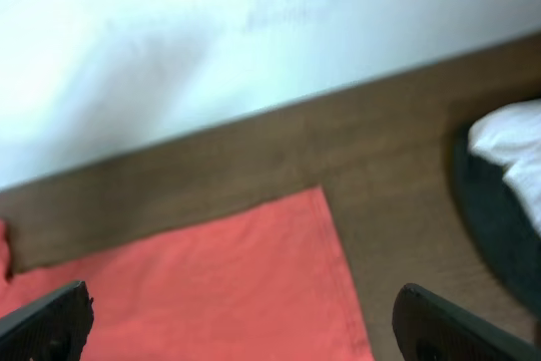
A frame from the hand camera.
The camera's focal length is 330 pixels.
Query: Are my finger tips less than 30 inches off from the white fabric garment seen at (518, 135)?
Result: yes
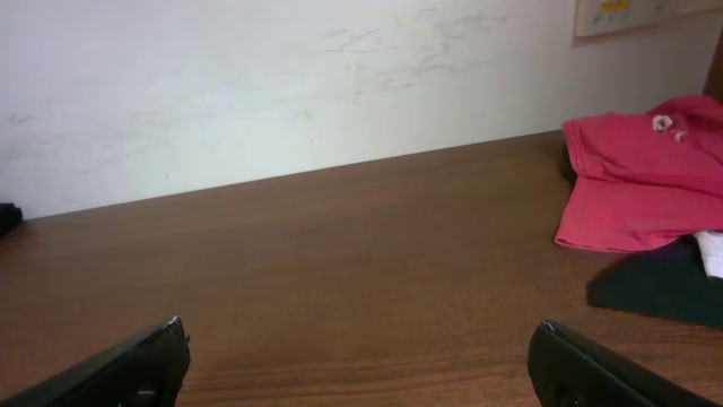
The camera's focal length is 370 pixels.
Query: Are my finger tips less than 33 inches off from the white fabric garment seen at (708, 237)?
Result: yes
